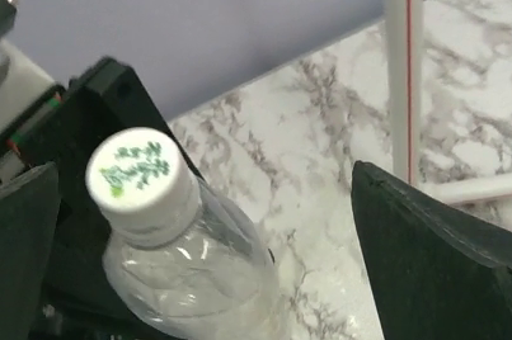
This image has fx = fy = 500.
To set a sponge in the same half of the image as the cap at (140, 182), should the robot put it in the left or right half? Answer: left
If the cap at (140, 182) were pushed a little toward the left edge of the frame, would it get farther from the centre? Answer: yes
